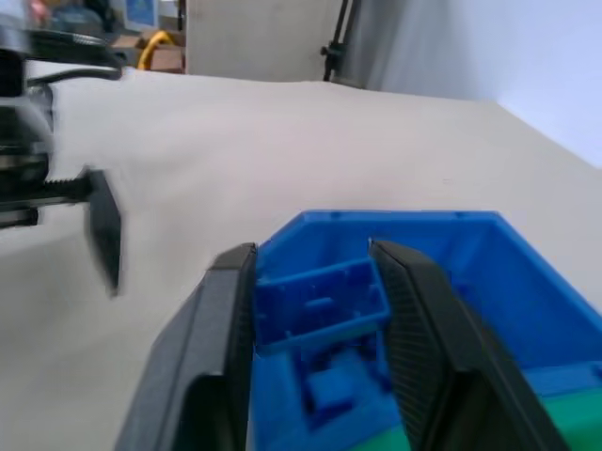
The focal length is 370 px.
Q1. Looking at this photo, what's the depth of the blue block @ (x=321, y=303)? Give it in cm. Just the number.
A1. 8.9

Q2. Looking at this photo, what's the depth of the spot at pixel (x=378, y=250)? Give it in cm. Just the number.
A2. 9.2

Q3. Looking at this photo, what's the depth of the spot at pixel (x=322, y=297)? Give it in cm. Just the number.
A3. 9.0

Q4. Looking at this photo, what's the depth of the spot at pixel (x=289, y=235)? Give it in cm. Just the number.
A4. 20.3

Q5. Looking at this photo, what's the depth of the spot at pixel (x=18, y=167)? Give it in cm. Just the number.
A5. 18.5

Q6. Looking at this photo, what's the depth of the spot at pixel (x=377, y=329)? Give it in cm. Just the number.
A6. 8.5

